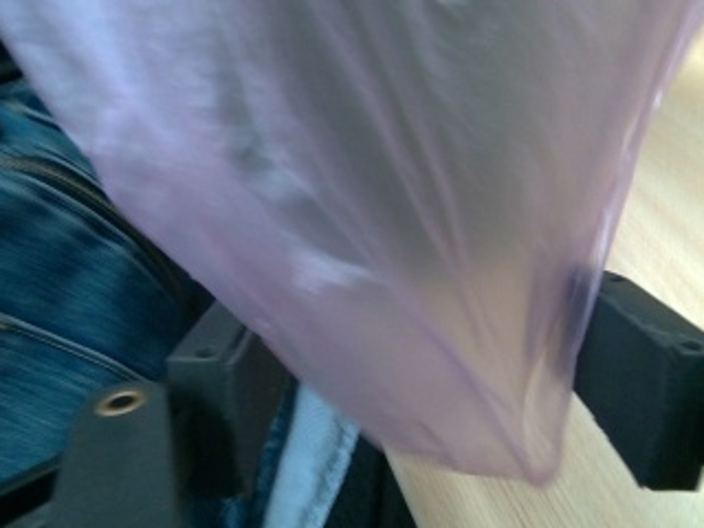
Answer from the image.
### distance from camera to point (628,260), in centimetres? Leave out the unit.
19.4

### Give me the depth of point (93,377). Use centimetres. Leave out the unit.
17.3

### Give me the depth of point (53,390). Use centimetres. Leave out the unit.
16.6

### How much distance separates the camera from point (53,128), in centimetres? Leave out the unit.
20.6

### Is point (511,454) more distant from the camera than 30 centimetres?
No.

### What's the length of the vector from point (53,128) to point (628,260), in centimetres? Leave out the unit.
24.7

